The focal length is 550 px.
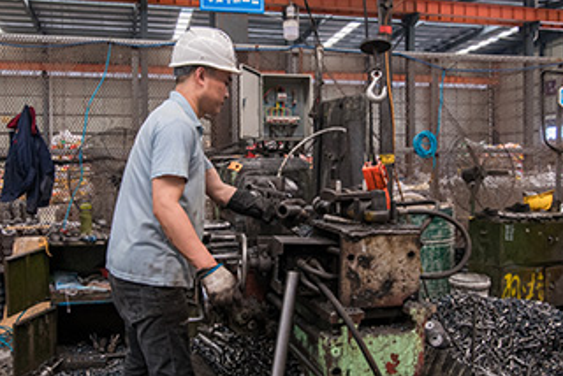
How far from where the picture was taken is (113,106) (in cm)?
601

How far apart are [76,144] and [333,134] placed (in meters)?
3.54

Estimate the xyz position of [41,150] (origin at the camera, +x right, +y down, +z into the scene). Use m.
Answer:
(-2.06, -0.32, 4.69)

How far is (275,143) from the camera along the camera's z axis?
16.6 feet

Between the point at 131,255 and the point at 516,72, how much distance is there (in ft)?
21.2

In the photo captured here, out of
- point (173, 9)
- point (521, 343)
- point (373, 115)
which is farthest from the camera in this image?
point (173, 9)

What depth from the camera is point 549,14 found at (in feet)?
43.8

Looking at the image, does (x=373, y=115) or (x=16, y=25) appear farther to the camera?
(x=16, y=25)

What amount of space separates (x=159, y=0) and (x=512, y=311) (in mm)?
9644

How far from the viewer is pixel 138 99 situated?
5639 millimetres

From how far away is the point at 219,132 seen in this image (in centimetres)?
632

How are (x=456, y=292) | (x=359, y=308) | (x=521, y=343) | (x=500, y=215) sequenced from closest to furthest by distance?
1. (x=359, y=308)
2. (x=521, y=343)
3. (x=456, y=292)
4. (x=500, y=215)

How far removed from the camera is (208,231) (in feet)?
11.3

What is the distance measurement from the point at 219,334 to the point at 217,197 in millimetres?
1833

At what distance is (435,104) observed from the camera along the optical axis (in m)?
7.68

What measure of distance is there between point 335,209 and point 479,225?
3199 millimetres

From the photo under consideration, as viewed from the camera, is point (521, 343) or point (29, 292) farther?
point (29, 292)

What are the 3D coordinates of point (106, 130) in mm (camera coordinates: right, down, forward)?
(-1900, -621, 5957)

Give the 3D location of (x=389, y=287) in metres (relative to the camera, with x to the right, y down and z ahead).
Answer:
(0.42, 0.39, 2.19)

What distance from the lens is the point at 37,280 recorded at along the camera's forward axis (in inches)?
178

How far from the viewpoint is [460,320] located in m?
3.78

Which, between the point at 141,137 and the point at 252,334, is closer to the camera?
the point at 141,137

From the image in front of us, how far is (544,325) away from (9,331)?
409 centimetres
